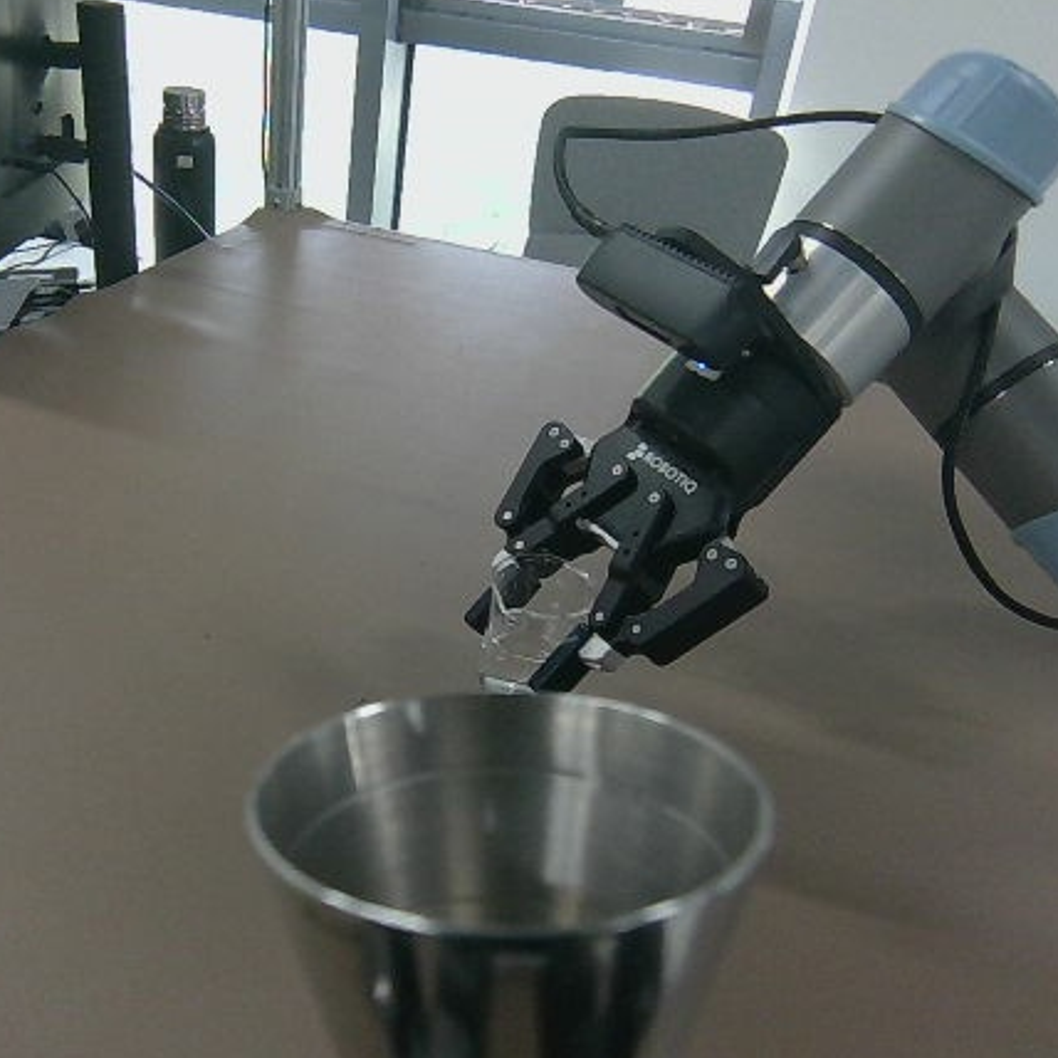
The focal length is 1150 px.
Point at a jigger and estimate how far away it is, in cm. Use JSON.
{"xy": [512, 873], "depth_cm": 23.9}
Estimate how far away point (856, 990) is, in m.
0.456
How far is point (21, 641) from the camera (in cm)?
59.9
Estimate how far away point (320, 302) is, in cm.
108.0
